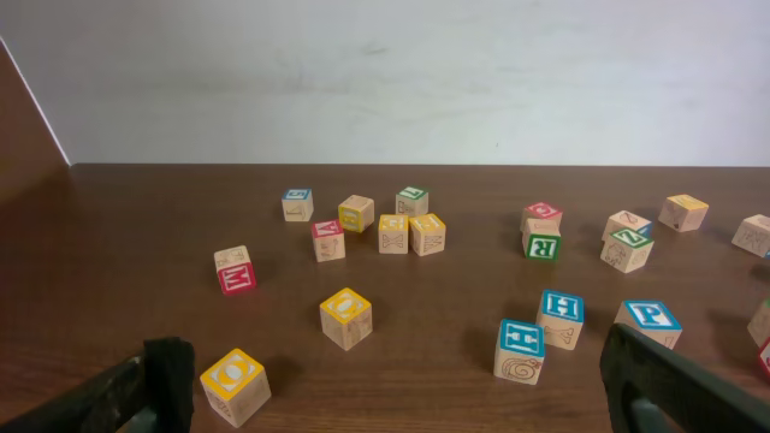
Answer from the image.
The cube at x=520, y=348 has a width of 3.2 centimetres.
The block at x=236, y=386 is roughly 3.9 centimetres across.
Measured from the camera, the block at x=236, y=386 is 24.5 centimetres away.
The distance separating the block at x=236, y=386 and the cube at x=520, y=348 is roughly 19.0 centimetres.
